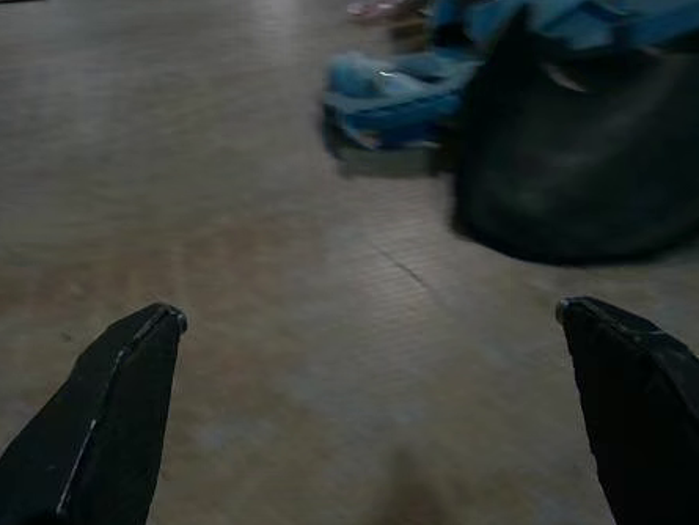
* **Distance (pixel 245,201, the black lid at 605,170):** 11.9 centimeters
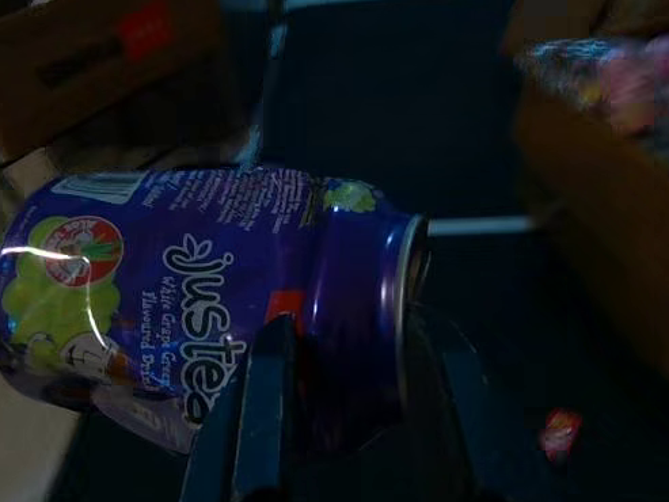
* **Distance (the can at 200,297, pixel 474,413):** 5.8 centimeters
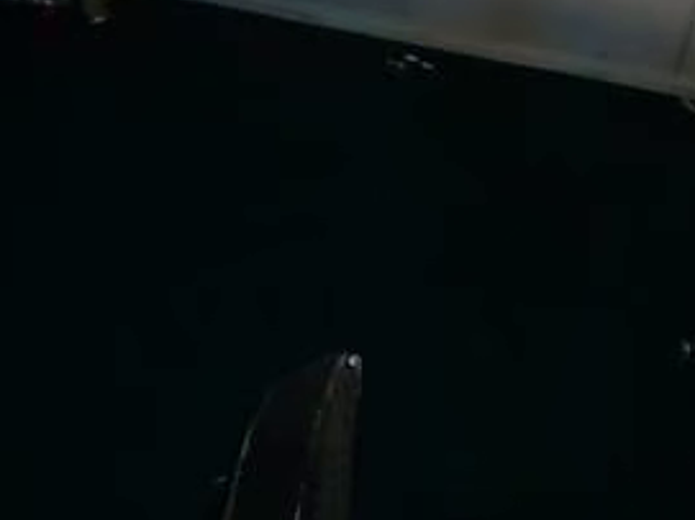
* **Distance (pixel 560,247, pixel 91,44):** 56.7 centimeters
